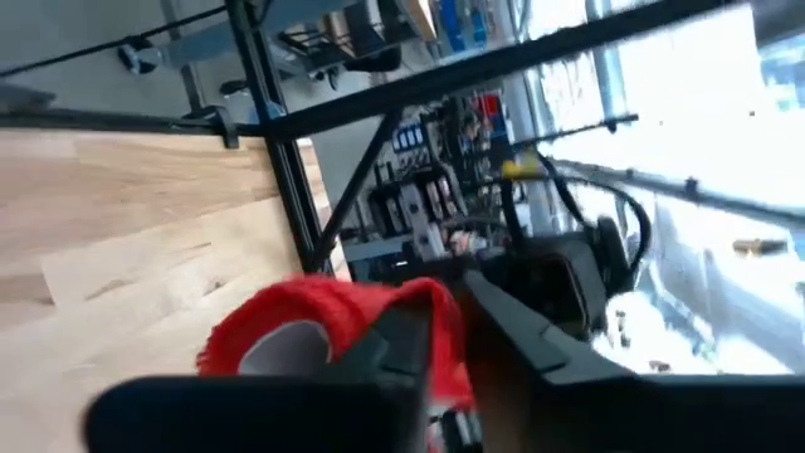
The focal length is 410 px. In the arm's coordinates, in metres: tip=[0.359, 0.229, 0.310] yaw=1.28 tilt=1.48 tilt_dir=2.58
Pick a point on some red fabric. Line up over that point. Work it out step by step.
Red fabric: at (347, 316)
Spot straight below the gripper: (297, 326)
Offset right in the picture ≈ -0.007 m (measured parallel to the ground, though from here the point appears right of the landing spot)
Offset up in the picture ≈ -0.007 m (measured parallel to the ground, though from here the point appears above the landing spot)
Picture right, in the arm's axes = (cos(yaw), sin(yaw)) = (cos(1.28), sin(1.28)) = (0.287, 0.958)
Picture up, in the arm's axes = (-sin(yaw), cos(yaw)) = (-0.958, 0.287)
Move = offset right × picture right + offset up × picture up = -0.007 × (0.287, 0.958) + (-0.007) × (-0.958, 0.287) = (0.005, -0.009) m
Target = tip + move = (0.359, 0.229) + (0.005, -0.009) = (0.364, 0.220) m
Distance to move = √(0.005² + (-0.009)²) = 0.010 m
Already lined up (within 0.02 m)? 0.010 < 0.02, so yes
